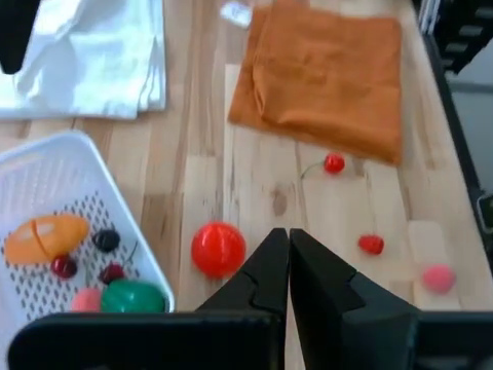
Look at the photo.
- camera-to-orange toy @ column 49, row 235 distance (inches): 12
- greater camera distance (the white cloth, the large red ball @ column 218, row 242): white cloth
